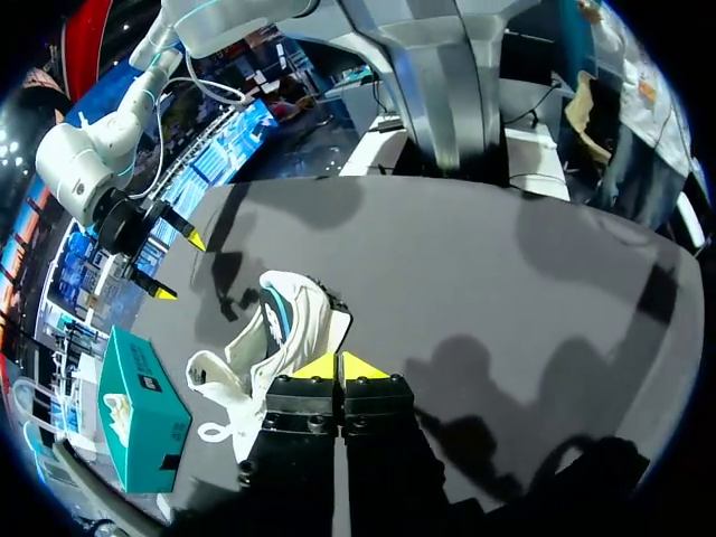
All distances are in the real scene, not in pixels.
How far is the spot at (401, 101) to the spot at (216, 222)?
26.8 inches
What's the z-distance of the spot at (216, 222) from the camera?
25.4 inches
What's the distance between the spot at (147, 255) and the spot at (220, 223)?
93.0 inches
What's the depth of the spot at (147, 255) in this frame?
77.7 inches
Looking at this photo, what's the depth of the spot at (213, 426)?
12.1 inches
Not the pixel distance, the real one: how far is the spot at (213, 426) from the spot at (271, 429)?
16.1 inches
Find the depth of the spot at (401, 101).
22.8 inches
Guess how far the spot at (250, 156) is from the lens.
93.9 inches
